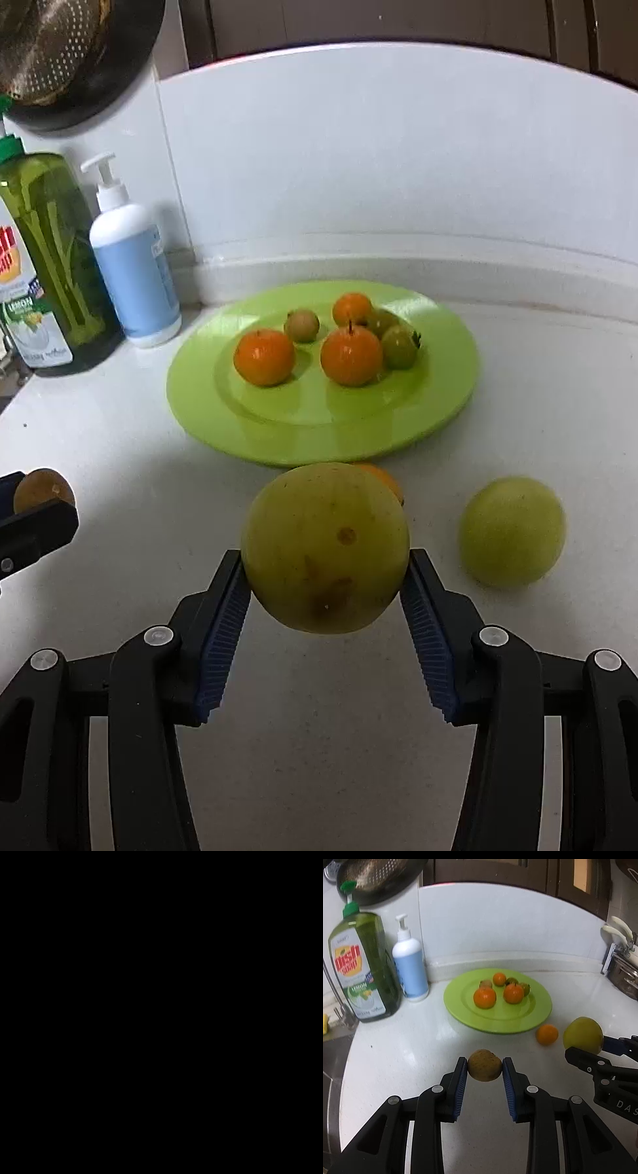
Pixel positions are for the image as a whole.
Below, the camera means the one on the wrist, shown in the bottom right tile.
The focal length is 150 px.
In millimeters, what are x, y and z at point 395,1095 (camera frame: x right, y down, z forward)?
(-117, 105, 159)

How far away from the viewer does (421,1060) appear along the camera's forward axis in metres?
0.204

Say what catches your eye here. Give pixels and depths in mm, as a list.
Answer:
- white countertop [413,1052]: 213 mm
- small brown fruit [484,1068]: 107 mm
- green dish soap bottle [365,967]: 187 mm
- small orange fruit [546,1033]: 210 mm
- white-and-blue pump bottle [410,966]: 247 mm

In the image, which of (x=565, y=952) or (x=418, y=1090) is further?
(x=565, y=952)

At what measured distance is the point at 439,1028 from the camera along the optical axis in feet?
0.828

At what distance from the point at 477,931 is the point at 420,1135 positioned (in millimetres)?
383

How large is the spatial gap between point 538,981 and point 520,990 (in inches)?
5.59

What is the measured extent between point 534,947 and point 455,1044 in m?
0.360

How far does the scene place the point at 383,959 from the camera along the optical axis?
21.7 cm

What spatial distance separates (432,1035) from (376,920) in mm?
237

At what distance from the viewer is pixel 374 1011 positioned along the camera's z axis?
0.243m

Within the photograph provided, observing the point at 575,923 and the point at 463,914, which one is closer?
the point at 463,914

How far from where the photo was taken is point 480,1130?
13.4 cm

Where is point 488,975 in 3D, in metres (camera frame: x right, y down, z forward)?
(0.021, -0.103, 0.363)

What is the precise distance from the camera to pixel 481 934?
0.334m

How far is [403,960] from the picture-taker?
23.4 cm

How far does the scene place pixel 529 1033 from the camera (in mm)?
244

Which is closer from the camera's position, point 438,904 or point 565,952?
point 438,904
